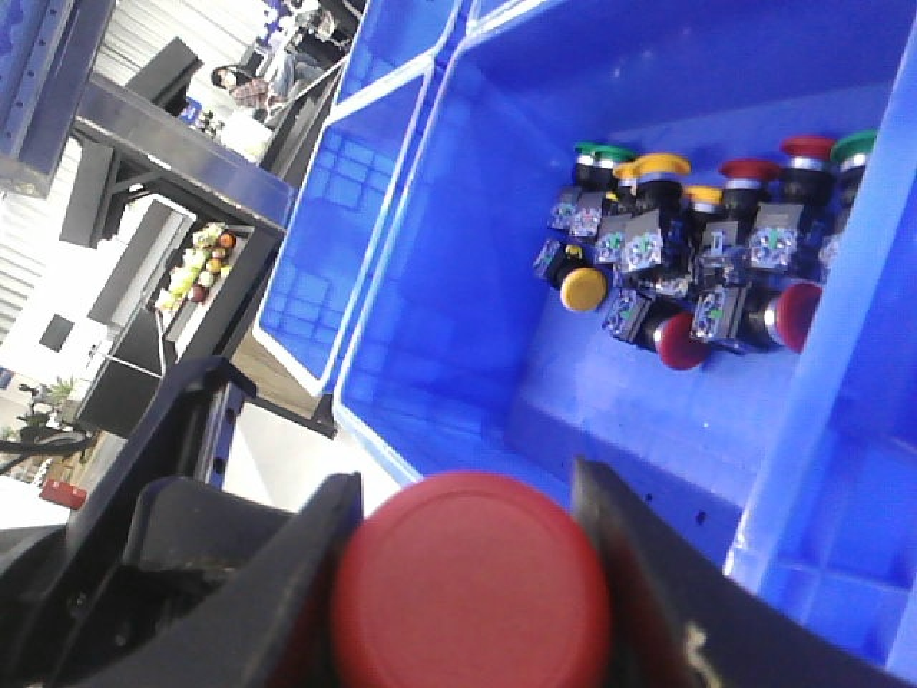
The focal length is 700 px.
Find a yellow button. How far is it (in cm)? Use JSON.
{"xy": [583, 287], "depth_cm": 55.9}
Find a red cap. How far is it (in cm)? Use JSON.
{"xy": [469, 584], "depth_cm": 8.6}
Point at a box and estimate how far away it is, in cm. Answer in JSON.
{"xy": [469, 373], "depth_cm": 61.5}
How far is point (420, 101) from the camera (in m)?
0.628
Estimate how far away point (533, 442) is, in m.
0.589
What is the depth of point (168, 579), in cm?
15.2
